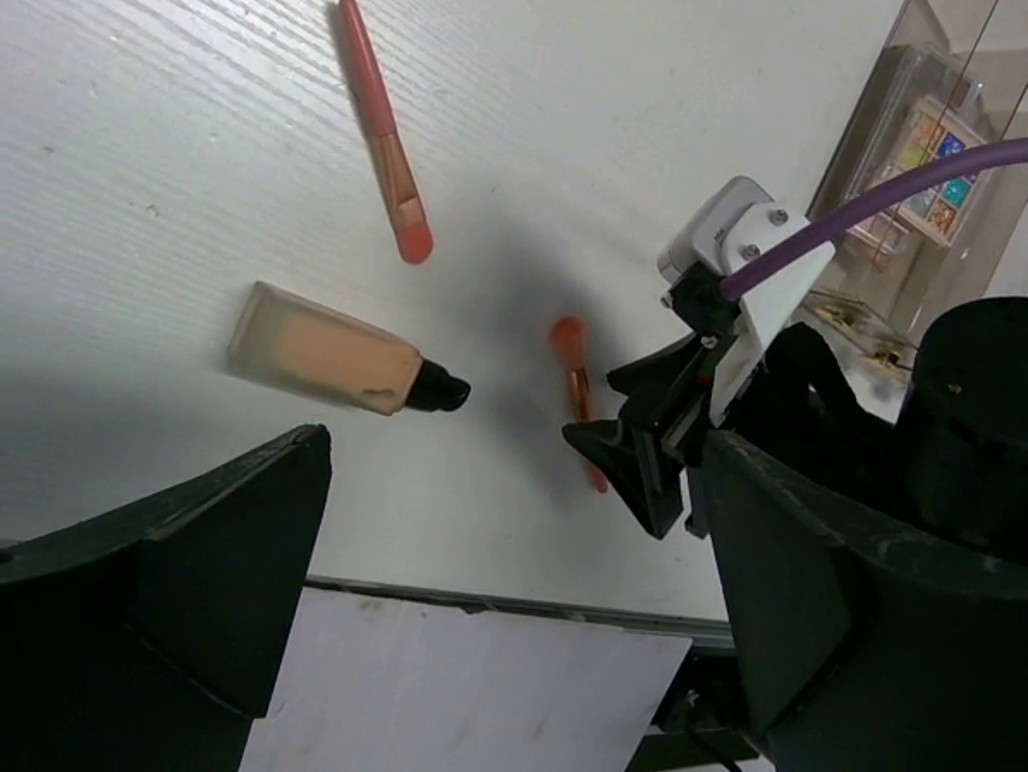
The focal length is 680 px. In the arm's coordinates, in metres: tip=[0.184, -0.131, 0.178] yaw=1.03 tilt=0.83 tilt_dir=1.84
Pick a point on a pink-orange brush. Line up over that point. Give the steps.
Pink-orange brush: at (391, 162)
Where the gripper would land: (305, 317)
Offset right in the image ≈ 0.048 m
Offset up in the image ≈ 0.054 m
Image right, in the arm's axes = (cos(yaw), sin(yaw)) = (cos(1.03), sin(1.03)) = (0.515, 0.857)
Image up, in the arm's axes = (-sin(yaw), cos(yaw)) = (-0.857, 0.515)
Move = offset right · image right + offset up · image up = 0.048 · (0.515, 0.857) + 0.054 · (-0.857, 0.515) = (-0.022, 0.069) m
Goal = tip + move = (0.184, -0.131) + (-0.022, 0.069) = (0.162, -0.062) m
Length of the move = √((-0.022)² + 0.069²) = 0.072 m
Lined up before the move (within 0.02 m)? 0.072 ≥ 0.02, so no
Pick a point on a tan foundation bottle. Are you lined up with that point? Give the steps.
Tan foundation bottle: at (293, 343)
Where the gripper would land: (305, 317)
Offset right in the image ≈ -0.006 m
Offset up in the image ≈ -0.009 m
Image right, in the arm's axes = (cos(yaw), sin(yaw)) = (cos(1.03), sin(1.03)) = (0.515, 0.857)
Image up, in the arm's axes = (-sin(yaw), cos(yaw)) = (-0.857, 0.515)
Move = offset right · image right + offset up · image up = -0.006 · (0.515, 0.857) + (-0.009) · (-0.857, 0.515) = (0.005, -0.010) m
Goal = tip + move = (0.184, -0.131) + (0.005, -0.010) = (0.189, -0.141) m
Length of the move = √(0.005² + (-0.010)²) = 0.011 m
Lined up (within 0.02 m)? 0.011 < 0.02, so yes
